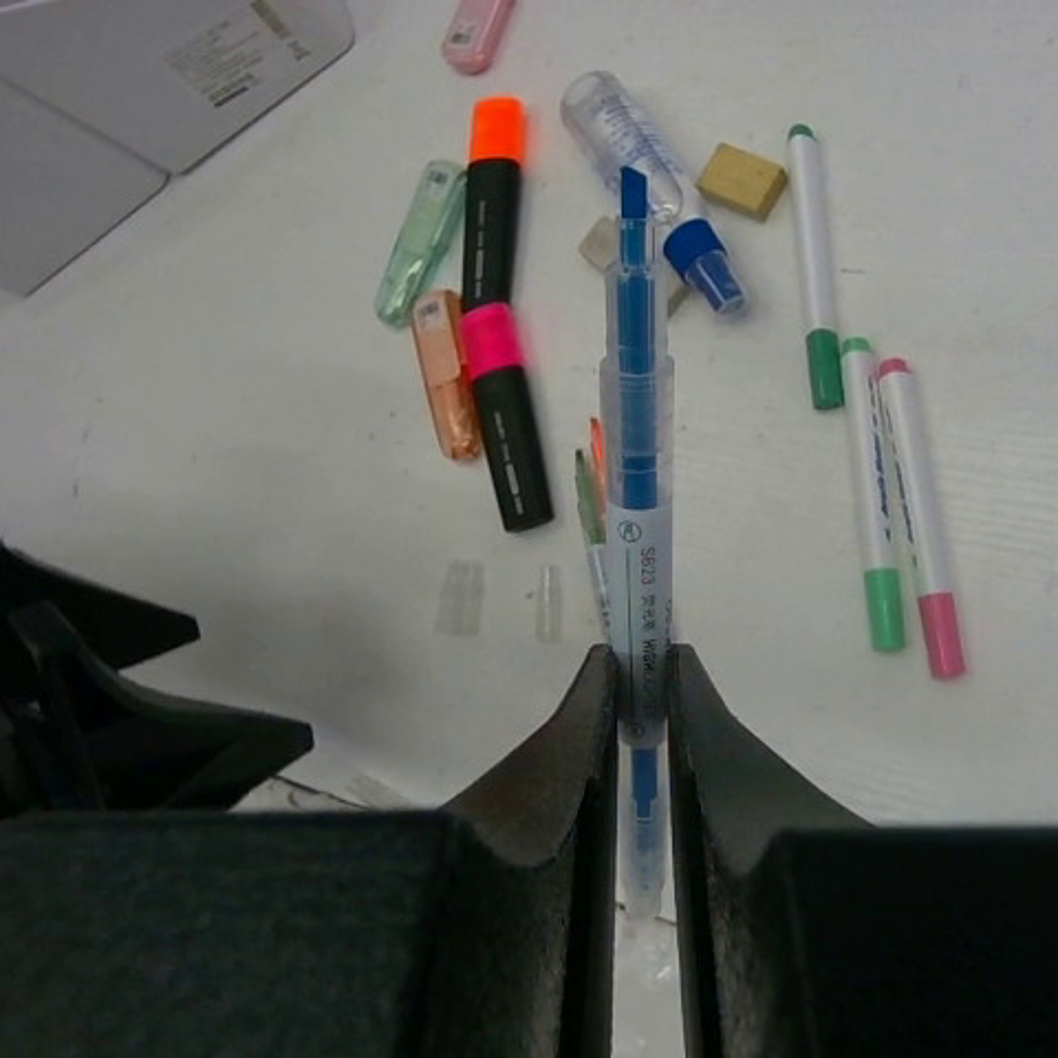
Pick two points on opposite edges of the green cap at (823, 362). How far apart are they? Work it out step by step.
Real span ≈ 3.2 cm
Edge pixels: (820, 329), (828, 408)
Apparent span = √((828 - 820)² + (408 - 329)²) = 79 px
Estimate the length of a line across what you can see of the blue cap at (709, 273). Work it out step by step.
Real span ≈ 4.2 cm
Edge pixels: (679, 228), (735, 312)
Apparent span = √((735 - 679)² + (312 - 228)²) = 101 px
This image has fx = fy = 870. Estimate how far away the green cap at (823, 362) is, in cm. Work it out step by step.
Distance = focal length × real span / apparent span = 870 × 3.2 / 79 = 35.2 cm
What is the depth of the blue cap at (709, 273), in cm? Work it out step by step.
Distance = focal length × real span / apparent span = 870 × 4.2 / 101 = 36.2 cm
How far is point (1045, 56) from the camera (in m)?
0.335
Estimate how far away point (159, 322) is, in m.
0.503
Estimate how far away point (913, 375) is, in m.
0.337
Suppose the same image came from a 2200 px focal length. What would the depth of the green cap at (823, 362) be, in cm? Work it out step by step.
Distance = focal length × real span / apparent span = 2200 × 3.2 / 79 = 89.1 cm
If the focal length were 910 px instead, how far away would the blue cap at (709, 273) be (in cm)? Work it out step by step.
Distance = focal length × real span / apparent span = 910 × 4.2 / 101 = 37.8 cm
